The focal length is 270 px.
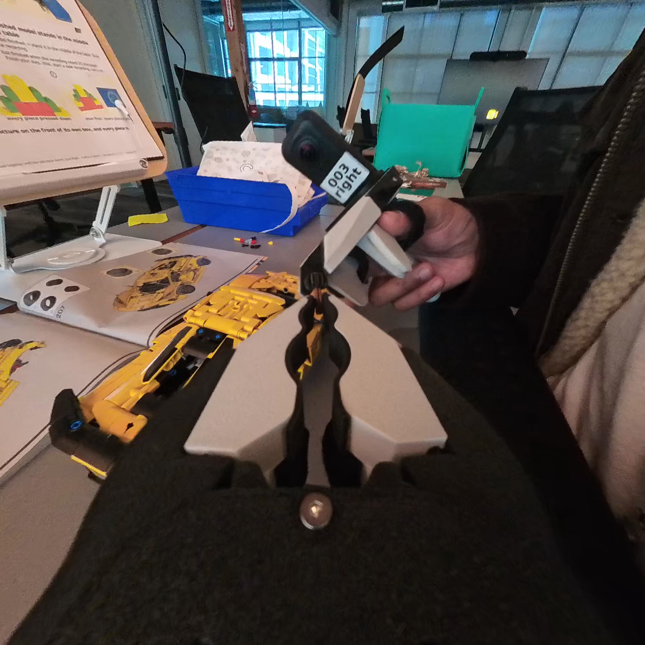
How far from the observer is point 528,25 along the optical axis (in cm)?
481.2

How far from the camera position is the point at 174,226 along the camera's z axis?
23.41 inches

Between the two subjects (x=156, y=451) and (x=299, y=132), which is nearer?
(x=156, y=451)

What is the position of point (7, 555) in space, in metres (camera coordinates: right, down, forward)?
(-0.173, 0.128, 0.149)

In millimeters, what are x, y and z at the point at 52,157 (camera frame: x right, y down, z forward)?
(-323, -197, 324)

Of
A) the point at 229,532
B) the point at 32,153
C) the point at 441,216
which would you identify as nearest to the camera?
the point at 229,532

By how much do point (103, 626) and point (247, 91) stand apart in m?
4.972

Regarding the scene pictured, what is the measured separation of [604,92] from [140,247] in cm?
61.4

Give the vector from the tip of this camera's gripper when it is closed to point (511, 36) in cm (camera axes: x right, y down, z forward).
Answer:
(347.8, -525.1, 482.8)

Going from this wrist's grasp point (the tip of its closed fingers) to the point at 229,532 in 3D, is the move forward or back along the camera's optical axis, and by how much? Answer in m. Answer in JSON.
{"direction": "back", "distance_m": 0.106}

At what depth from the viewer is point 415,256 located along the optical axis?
0.821 feet

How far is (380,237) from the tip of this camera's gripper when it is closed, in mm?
56

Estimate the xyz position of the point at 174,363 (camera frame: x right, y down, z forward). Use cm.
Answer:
(-10.7, 3.0, 19.6)

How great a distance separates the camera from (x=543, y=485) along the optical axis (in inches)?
6.37

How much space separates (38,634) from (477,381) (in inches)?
10.17

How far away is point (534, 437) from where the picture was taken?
187mm

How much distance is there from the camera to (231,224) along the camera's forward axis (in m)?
0.580

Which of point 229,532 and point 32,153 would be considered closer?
point 229,532

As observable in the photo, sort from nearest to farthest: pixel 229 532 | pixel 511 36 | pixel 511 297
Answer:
pixel 229 532 < pixel 511 297 < pixel 511 36

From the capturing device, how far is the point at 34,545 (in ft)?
0.500

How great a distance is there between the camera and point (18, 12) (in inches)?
12.41

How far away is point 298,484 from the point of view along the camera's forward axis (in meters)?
0.181

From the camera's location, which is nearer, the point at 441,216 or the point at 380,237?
the point at 380,237

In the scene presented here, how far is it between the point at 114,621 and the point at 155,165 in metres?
0.558

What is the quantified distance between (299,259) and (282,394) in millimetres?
417

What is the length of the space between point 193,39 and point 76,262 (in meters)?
6.045

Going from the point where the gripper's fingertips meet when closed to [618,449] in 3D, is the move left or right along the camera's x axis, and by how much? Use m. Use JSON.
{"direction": "right", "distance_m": 0.174}
